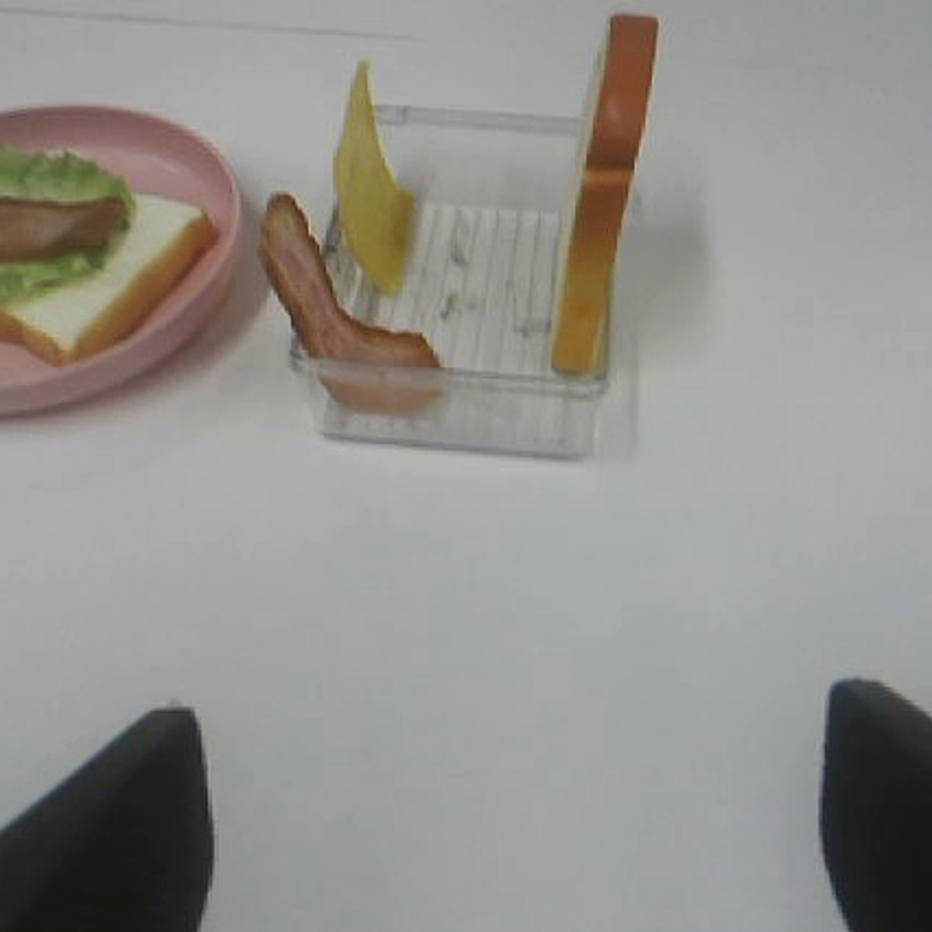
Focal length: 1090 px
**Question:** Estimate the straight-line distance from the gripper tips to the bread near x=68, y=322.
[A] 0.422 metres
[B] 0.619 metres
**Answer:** A

